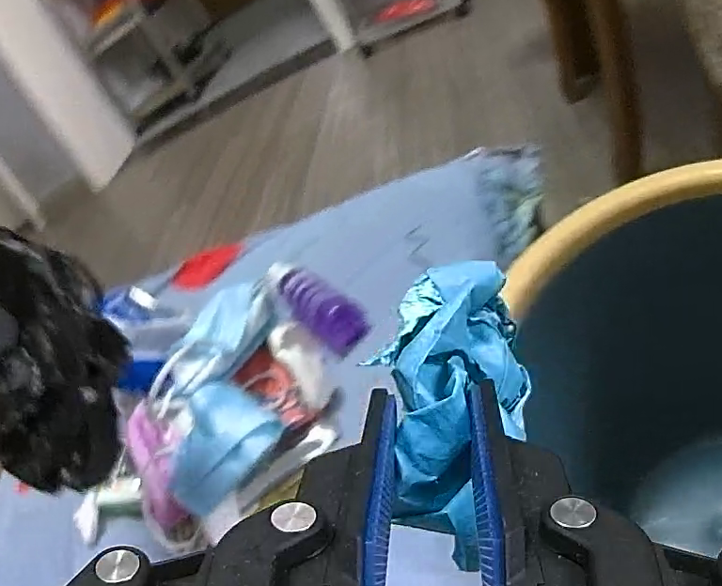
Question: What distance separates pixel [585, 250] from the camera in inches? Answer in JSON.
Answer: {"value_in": 12.3}

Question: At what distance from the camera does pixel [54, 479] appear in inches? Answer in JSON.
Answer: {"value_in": 8.2}

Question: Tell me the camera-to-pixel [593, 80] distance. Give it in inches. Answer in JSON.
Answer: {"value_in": 35.5}

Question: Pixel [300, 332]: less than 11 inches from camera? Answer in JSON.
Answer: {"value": false}

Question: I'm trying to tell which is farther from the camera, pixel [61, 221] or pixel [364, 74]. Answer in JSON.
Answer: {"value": "pixel [61, 221]"}

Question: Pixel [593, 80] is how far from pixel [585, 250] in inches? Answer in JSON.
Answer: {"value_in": 29.0}

